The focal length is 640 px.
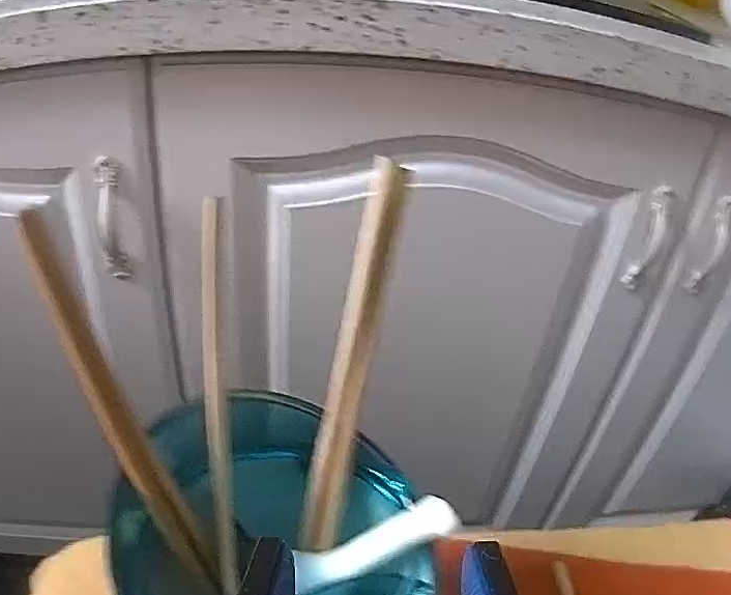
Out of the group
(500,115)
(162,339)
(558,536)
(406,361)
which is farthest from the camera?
(406,361)

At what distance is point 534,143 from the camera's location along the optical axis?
0.47 m

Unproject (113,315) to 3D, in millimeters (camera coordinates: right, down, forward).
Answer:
(-220, 10, 530)

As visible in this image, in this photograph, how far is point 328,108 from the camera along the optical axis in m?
0.44

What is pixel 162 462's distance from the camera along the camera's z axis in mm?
222

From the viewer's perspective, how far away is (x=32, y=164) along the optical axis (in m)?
0.43

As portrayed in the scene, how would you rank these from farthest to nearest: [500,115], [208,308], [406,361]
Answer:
[406,361] > [500,115] > [208,308]

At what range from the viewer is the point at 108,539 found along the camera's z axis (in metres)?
0.20

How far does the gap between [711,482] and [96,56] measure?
886mm

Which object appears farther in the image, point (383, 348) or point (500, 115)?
point (383, 348)

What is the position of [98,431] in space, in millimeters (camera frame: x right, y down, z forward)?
(-280, 132, 617)

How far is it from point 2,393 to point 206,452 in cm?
45.1

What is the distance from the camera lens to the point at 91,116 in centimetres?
42.0

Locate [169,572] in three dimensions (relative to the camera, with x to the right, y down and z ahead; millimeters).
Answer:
(-78, 105, 224)

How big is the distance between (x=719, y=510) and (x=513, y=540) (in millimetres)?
538

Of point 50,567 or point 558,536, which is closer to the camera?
point 50,567

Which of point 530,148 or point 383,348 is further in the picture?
point 383,348

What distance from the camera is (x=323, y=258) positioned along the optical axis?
0.52 metres

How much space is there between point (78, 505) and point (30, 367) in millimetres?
236

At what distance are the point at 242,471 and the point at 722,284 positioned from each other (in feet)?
1.69

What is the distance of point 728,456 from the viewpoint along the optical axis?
751 millimetres

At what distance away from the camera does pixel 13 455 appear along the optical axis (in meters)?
0.63

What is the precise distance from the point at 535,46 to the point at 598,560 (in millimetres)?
336
